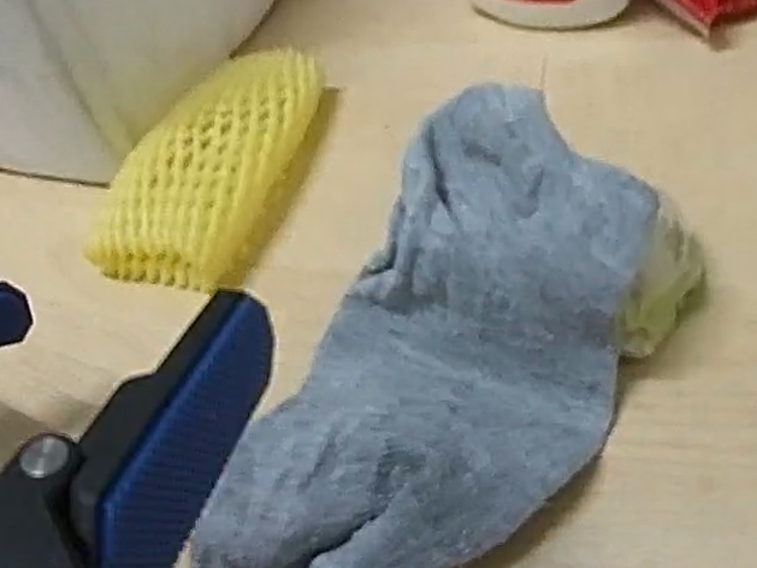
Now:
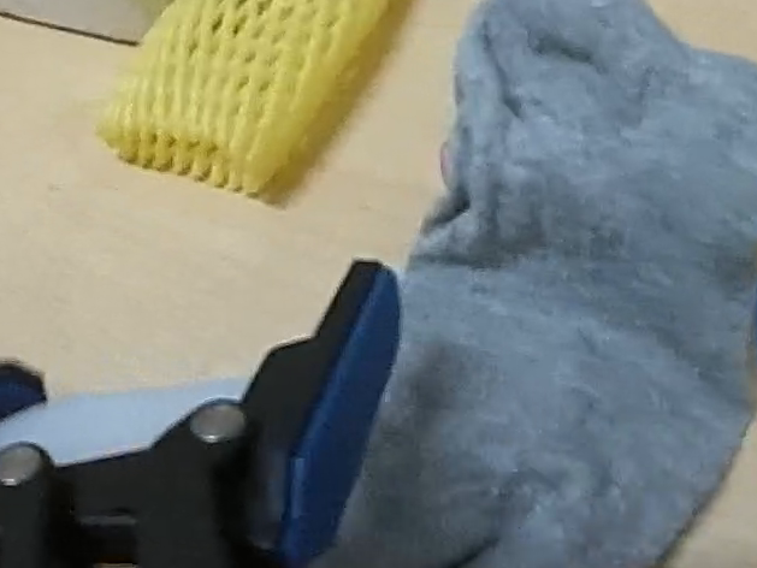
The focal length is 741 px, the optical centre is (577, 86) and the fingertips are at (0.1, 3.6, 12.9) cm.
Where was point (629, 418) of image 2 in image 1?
[491, 423]
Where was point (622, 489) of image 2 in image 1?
[475, 474]
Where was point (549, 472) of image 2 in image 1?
[412, 456]
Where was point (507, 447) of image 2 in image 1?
[383, 433]
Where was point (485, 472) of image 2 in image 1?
[367, 454]
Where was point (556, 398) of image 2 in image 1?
[429, 405]
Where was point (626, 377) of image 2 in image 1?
[497, 396]
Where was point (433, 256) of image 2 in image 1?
[361, 297]
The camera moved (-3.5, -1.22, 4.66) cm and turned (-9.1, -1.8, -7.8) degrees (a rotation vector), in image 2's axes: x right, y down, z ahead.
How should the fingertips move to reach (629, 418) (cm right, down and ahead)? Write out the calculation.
Same point in image 1: (491, 423)
Lens distortion: too large to triangulate
Depth: about 12.3 cm
Right of the camera: about 0.9 cm
Down from the camera: about 6.0 cm
Offset = (right, down, depth) - fingertips = (0.9, 6.0, 12.3) - (0.1, 3.6, 12.9) = (0.8, 2.4, -0.6) cm
Is that point where the fingertips would close? no
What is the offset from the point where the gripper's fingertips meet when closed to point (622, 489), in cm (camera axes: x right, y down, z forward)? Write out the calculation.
Same point in image 1: (475, 474)
Lens distortion: noticeable, but triangulation still works here
Without the rotation = (475, 474) rotated by (9.1, 1.8, 7.8) degrees = (464, 319)
Parallax in y = 319 - 489 = -170 px
Pixels from centre = 319 - 86 = 233 px
Depth = (focal length * move down - pixels from centre * move ahead) / parallax = (741 * (-1.22) - 233 * 4.66) / (-170) = (-904.02 - 1085.78) / (-170) = -1989.8 / (-170) = 11.7 cm
Right of the camera: about 0.8 cm
Down from the camera: about 7.1 cm
Offset = (right, down, depth) - fingertips = (0.8, 7.1, 11.7) - (0.1, 3.6, 12.9) = (0.7, 3.5, -1.2) cm
Is that point where the fingertips would close? no
